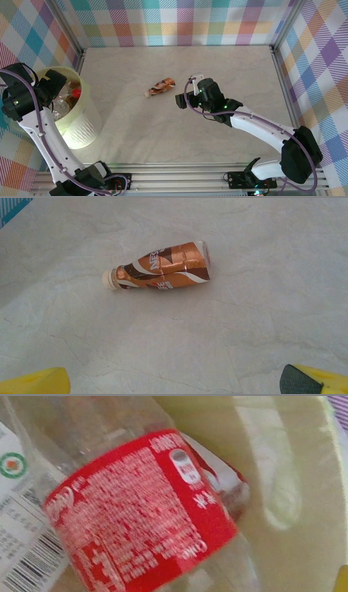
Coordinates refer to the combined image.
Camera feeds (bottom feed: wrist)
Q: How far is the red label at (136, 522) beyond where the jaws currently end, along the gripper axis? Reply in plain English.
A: The red label at (136, 522): 2.2 cm.
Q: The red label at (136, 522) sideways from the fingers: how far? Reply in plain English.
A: Maybe 0.7 cm left.
